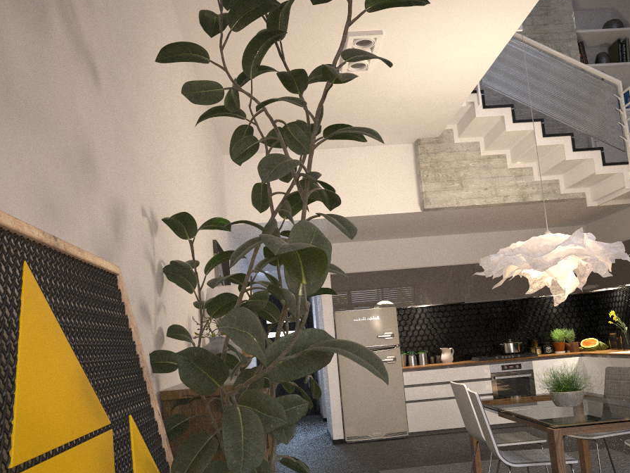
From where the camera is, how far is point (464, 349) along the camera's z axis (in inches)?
348

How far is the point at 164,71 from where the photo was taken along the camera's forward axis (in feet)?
11.7

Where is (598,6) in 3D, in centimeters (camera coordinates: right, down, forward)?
(368, -298, 818)

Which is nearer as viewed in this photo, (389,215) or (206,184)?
(206,184)

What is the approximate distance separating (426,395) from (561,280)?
13.6 feet

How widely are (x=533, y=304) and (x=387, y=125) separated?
3991mm

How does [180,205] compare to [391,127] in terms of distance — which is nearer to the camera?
[180,205]

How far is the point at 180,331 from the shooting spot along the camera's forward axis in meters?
2.86

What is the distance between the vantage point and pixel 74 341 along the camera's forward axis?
1332 mm

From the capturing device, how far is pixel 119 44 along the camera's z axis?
8.15 feet

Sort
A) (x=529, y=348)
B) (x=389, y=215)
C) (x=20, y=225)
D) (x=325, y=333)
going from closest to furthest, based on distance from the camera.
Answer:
(x=20, y=225)
(x=325, y=333)
(x=389, y=215)
(x=529, y=348)

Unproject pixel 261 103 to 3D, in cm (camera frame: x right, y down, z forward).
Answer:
(-16, -40, 192)

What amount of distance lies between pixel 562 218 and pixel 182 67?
239 inches

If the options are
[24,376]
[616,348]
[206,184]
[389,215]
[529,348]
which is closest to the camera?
[24,376]

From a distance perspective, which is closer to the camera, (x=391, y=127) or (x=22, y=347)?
(x=22, y=347)

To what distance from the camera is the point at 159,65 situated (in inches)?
134

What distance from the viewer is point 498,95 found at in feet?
24.1

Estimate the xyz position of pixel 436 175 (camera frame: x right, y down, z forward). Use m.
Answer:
(1.40, -0.69, 7.14)

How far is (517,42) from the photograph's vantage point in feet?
21.3

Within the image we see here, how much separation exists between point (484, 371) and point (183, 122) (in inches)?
226

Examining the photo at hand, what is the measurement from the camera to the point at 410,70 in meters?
5.37

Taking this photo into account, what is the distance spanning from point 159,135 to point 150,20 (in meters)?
0.59

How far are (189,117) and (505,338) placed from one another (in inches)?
243
